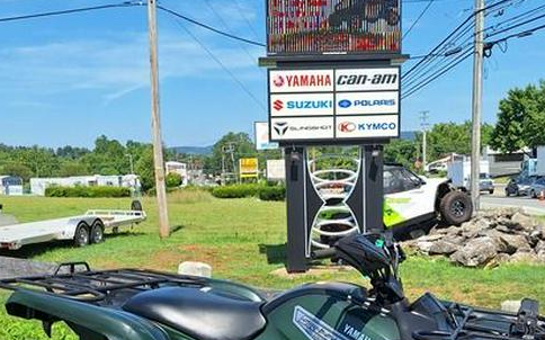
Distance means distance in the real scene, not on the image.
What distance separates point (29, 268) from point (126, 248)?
34.1ft

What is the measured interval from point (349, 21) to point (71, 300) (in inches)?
405

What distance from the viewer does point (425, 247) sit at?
1351cm

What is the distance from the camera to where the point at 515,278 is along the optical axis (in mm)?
10735

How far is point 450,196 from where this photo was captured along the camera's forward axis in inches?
616

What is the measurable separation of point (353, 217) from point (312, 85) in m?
2.75

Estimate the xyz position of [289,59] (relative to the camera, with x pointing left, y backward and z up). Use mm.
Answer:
(-342, -12323, 2153)

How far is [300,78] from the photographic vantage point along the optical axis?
12.4 m

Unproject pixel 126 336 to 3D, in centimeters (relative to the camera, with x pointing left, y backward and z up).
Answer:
(63, -273, -72)

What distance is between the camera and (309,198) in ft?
40.7

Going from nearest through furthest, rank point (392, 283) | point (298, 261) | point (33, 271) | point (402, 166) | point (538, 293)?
1. point (392, 283)
2. point (33, 271)
3. point (538, 293)
4. point (298, 261)
5. point (402, 166)

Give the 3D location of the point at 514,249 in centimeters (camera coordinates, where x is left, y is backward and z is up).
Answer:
(-488, -1255, -160)

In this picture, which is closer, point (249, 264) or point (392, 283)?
point (392, 283)

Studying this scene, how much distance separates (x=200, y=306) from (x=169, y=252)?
42.3 feet

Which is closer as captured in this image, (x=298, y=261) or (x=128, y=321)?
(x=128, y=321)

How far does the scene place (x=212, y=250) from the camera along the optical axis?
15.6 m

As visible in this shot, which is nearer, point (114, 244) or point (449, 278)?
point (449, 278)

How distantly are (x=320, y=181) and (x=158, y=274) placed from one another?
869 cm

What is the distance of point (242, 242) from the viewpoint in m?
17.2

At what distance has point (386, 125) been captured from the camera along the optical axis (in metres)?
12.4

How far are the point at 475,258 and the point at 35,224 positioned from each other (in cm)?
1102

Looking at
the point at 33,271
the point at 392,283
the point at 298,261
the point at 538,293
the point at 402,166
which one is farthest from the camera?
the point at 402,166

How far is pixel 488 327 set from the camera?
2.54 m
